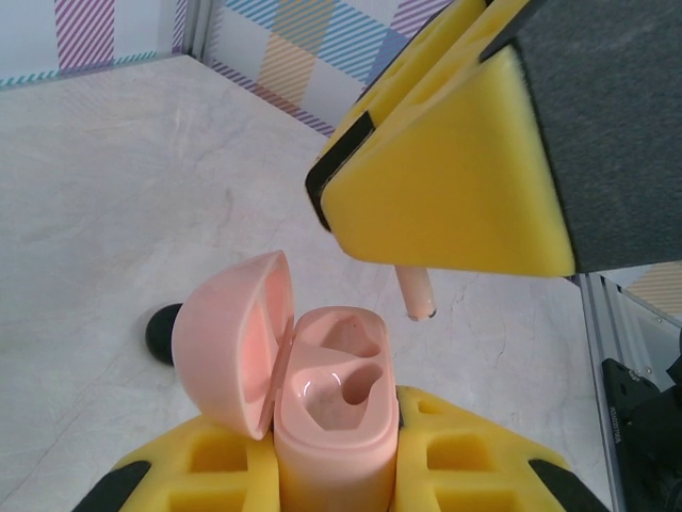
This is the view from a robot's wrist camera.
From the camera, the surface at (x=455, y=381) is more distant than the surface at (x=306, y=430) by 32.6 cm.
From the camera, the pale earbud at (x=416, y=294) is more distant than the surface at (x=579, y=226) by 2.7 cm.
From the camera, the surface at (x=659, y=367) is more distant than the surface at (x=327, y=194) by 46.4 cm.
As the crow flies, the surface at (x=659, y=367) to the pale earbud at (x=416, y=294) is 62.1 cm.
